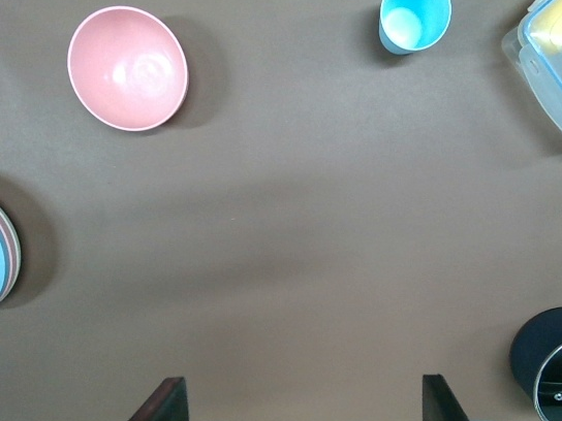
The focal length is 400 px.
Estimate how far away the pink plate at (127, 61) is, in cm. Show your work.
Actual span ≈ 13.7 cm
Edges: (88, 108), (168, 27)
Apparent span = √((168 − 88)² + (108 − 27)²) = 114 px
Distance = focal length × actual span / apparent span = 400 × 13.7 / 114 = 48.1 cm
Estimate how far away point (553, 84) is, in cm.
46.3
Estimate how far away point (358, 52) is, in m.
0.512
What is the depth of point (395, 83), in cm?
52.3
